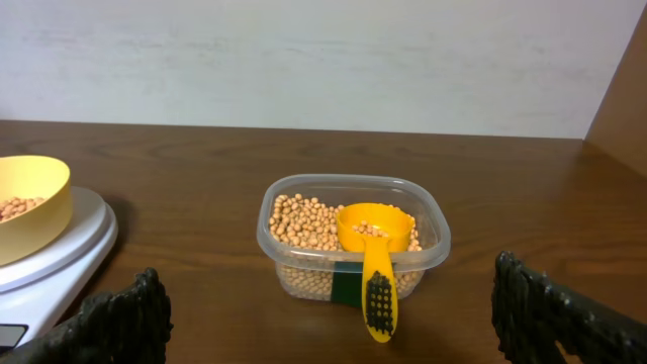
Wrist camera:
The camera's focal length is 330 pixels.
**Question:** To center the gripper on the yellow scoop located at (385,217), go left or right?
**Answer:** For the yellow scoop located at (385,217), it's right.

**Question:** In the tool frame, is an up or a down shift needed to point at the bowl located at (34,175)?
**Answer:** In the gripper's own frame, pointing straight at the bowl located at (34,175) requires the gripper to move down.

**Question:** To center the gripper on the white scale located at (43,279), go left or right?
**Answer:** For the white scale located at (43,279), it's left.

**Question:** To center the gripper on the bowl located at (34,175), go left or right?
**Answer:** For the bowl located at (34,175), it's left.

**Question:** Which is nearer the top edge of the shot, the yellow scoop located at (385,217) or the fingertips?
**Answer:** The yellow scoop located at (385,217) is nearer the top of the shot than the fingertips.

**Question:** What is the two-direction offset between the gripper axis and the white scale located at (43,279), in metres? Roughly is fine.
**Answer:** Move the gripper 0.23 metres left and 0.11 metres down.

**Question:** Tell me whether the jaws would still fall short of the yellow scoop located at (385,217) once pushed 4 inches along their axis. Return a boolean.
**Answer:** True

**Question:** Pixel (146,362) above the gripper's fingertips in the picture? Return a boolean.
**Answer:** False.

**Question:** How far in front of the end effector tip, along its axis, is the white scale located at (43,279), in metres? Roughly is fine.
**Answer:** Around 0.14 metres forward.

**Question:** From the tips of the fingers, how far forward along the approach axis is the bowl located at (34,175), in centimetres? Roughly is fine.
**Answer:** About 21 centimetres.

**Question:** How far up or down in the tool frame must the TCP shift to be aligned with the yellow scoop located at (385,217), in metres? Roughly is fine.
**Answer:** It's 0.09 metres down in the gripper's frame.

